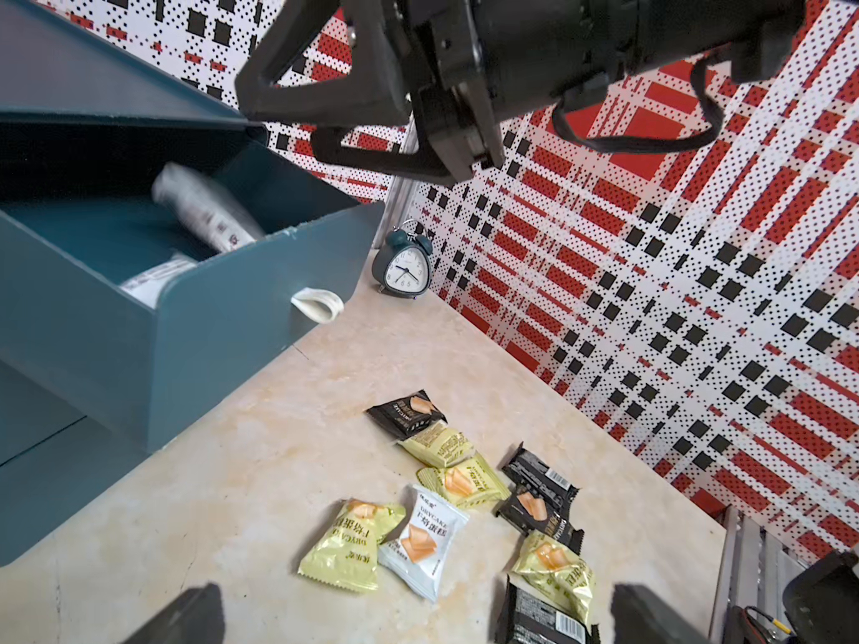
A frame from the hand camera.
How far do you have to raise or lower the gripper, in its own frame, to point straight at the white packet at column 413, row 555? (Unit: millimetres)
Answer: 176 millimetres down
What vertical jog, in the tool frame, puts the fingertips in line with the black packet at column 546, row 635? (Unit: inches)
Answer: 8.8 inches down
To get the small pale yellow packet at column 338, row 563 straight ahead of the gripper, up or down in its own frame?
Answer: down
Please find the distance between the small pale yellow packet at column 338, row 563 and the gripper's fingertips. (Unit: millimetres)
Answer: 219 millimetres
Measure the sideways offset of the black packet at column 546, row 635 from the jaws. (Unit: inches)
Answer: 4.0 inches right
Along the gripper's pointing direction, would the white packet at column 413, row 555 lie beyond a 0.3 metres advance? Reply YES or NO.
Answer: NO
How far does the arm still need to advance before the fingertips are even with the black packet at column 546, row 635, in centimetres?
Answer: 13.7 centimetres
